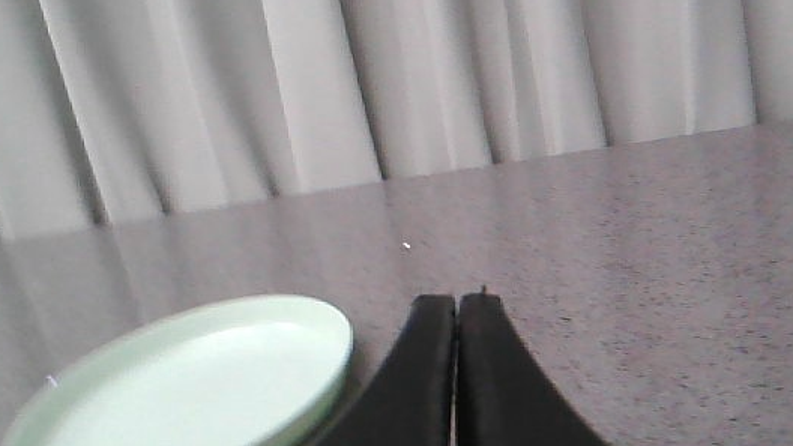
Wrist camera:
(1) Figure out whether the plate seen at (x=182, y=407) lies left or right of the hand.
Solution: Left
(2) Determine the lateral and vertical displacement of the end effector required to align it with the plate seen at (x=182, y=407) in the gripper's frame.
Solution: Left 14.8 centimetres and down 20.2 centimetres
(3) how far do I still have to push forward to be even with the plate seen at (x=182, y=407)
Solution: 23.3 centimetres
